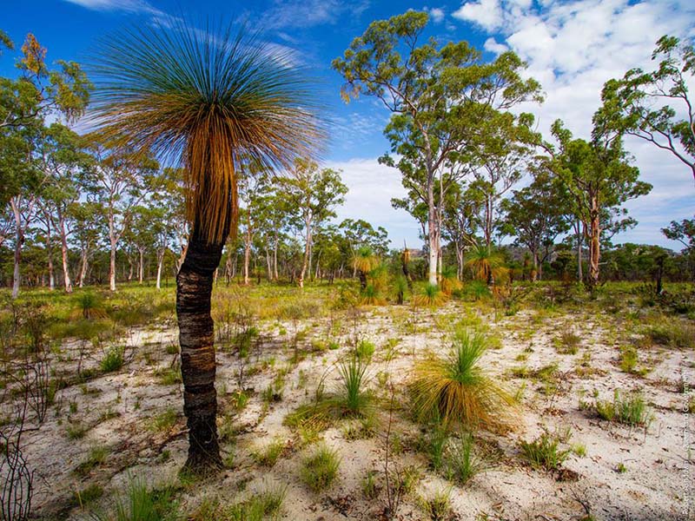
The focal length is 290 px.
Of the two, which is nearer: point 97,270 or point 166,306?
point 166,306

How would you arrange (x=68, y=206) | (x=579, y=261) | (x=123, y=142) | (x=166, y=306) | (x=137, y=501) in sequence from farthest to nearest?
(x=579, y=261) > (x=68, y=206) > (x=166, y=306) > (x=123, y=142) > (x=137, y=501)

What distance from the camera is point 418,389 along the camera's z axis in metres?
3.67

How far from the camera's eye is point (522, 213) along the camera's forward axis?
29938 mm

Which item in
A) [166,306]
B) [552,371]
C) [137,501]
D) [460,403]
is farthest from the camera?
[166,306]

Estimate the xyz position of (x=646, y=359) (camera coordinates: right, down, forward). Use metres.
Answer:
(4.97, 1.65, 4.90)

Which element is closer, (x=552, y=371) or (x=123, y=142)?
(x=123, y=142)

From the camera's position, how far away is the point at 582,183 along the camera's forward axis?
16406 mm

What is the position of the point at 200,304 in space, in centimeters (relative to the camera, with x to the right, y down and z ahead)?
(-115, 34, 230)

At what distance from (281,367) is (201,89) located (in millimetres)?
4277

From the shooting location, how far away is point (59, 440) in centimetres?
310

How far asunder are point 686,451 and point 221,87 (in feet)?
16.4

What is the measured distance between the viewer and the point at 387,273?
44.2 ft

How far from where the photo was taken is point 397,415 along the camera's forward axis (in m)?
3.44

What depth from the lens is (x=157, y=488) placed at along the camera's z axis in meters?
2.35

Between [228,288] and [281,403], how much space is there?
18911 mm

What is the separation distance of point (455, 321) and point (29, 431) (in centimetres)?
846

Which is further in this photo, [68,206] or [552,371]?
[68,206]

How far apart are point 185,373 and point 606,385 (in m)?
5.14

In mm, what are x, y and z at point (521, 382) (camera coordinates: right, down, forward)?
(2475, 1735, 4191)

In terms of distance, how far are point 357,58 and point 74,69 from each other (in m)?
11.8

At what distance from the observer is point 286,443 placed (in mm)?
2973

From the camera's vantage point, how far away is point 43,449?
116 inches
